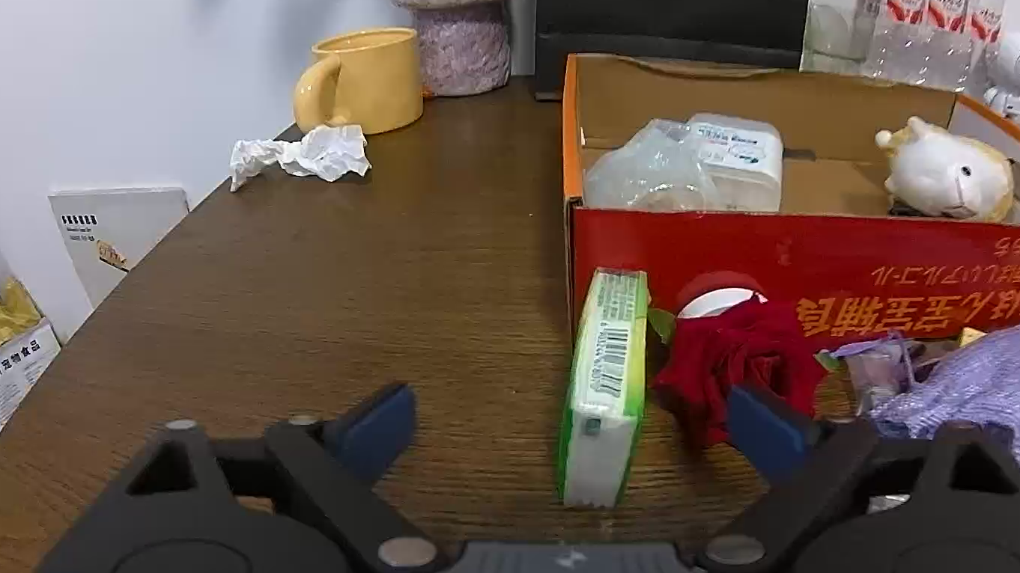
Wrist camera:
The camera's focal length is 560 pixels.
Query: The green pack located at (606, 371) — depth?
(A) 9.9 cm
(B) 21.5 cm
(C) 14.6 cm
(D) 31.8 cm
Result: C
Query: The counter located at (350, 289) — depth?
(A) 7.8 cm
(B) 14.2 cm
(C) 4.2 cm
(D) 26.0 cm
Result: D
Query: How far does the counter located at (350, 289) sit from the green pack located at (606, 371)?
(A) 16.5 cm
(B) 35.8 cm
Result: A
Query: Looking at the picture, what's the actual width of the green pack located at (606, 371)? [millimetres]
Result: 20 mm.
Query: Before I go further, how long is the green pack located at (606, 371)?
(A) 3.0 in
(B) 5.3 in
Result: A
